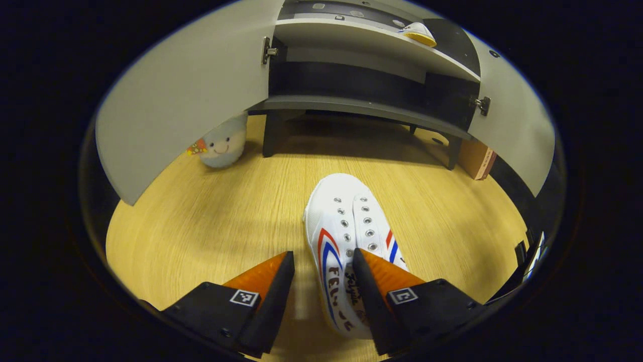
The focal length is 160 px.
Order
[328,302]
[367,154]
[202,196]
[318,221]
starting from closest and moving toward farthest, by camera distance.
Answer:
[328,302]
[318,221]
[202,196]
[367,154]

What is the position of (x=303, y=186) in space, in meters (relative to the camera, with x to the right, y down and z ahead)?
(-0.027, 0.008, 0.250)

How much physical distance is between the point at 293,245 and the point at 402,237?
5.70 inches

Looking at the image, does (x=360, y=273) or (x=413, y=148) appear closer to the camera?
(x=360, y=273)

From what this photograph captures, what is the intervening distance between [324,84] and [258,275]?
0.485 metres

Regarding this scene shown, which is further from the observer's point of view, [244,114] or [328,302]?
[244,114]

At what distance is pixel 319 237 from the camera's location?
0.149 m

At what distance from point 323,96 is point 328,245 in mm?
278

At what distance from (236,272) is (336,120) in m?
0.501

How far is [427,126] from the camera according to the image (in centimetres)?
23.9

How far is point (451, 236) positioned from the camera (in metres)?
0.184

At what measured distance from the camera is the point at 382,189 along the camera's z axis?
258mm

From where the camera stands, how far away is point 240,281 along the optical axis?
8.3cm

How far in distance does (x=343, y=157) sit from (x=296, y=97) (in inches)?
6.39

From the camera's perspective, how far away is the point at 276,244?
17.4cm

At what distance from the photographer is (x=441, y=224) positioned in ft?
0.667

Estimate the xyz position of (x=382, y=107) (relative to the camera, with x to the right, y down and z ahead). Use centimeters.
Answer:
(10.8, -15.0, 24.1)

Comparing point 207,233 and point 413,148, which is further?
point 413,148

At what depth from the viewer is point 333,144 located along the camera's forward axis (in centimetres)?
35.6

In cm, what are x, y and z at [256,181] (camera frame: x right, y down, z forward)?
(-10.6, -0.1, 25.0)

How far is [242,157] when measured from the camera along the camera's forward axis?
0.301 m

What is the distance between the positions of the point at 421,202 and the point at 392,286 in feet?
0.693

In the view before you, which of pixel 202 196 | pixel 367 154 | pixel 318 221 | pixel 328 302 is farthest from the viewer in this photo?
pixel 367 154
